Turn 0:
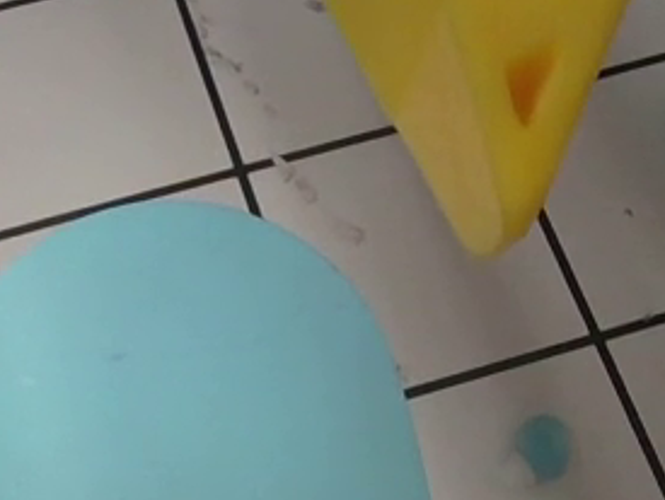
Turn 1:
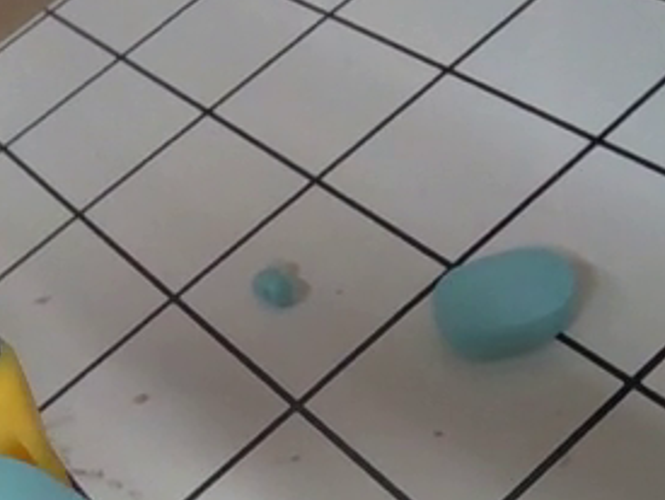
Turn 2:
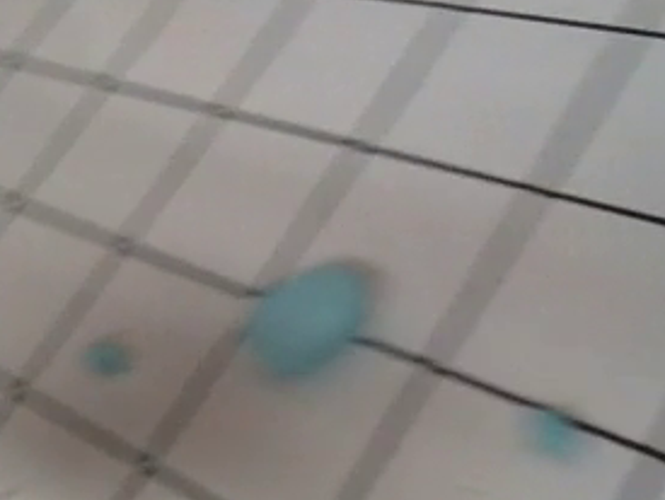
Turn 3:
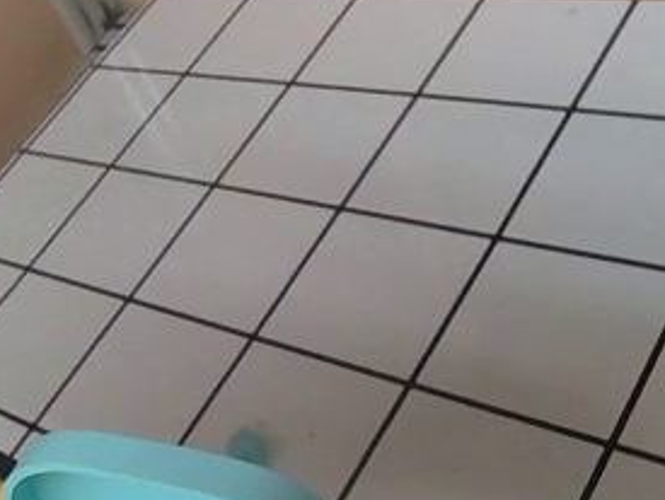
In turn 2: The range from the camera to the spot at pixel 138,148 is 57 cm.
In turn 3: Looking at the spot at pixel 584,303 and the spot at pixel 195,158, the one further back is the spot at pixel 195,158.
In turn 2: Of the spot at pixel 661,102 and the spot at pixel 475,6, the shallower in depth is the spot at pixel 661,102.
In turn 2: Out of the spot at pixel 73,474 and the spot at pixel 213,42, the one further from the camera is the spot at pixel 213,42.
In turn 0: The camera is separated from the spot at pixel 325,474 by 8 cm.
